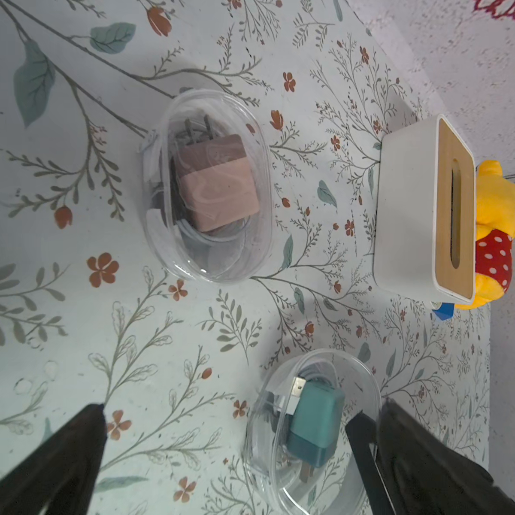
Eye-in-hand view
Are the gripper and the teal charger aligned to within 5 cm? Answer: No
Question for the scene: gripper goes 3 cm ahead in its facing direction — is the teal charger still beyond it? Answer: Yes
